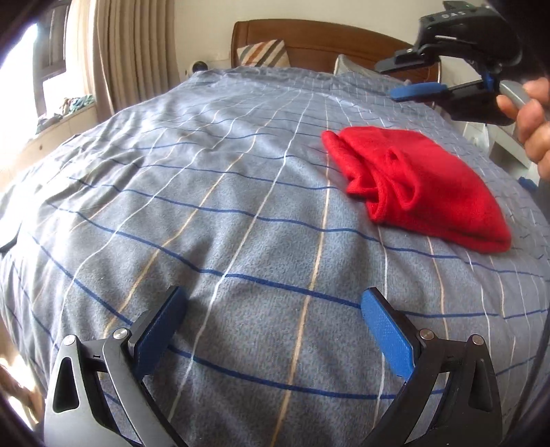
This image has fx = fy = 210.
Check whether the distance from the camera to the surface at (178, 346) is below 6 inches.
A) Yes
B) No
A
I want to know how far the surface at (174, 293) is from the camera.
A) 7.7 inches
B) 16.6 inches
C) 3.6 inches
C
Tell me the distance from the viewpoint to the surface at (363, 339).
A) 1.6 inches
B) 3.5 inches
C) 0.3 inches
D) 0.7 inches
B
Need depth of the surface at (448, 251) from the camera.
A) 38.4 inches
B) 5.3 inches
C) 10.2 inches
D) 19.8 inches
B
